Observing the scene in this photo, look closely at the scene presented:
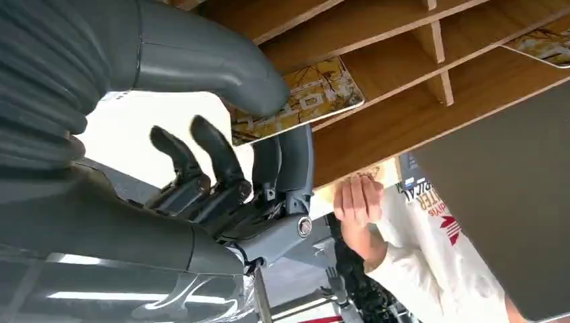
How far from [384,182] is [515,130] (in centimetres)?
27.9

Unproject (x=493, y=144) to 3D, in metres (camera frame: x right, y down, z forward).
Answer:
(0.224, -0.021, 0.312)

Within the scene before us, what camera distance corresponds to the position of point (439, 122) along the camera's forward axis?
15.8 centimetres

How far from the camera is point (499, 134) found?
31.5cm

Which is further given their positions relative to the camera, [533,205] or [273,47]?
[533,205]

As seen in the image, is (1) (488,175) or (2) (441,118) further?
(1) (488,175)

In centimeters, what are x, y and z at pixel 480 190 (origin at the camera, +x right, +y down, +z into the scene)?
(19.4, 2.6, 28.7)

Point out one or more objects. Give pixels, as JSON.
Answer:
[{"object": "yellow-patterned card", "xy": [322, 90]}]

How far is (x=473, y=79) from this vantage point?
160mm

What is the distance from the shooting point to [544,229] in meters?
0.243

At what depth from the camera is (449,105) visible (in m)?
0.159

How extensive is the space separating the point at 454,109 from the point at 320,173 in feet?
0.266

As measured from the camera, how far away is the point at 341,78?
0.126 meters

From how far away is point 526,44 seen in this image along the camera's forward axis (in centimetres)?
12.7

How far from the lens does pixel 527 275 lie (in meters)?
0.229

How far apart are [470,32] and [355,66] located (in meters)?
0.057

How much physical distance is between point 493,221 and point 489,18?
19.7 centimetres

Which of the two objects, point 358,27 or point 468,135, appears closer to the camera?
point 358,27
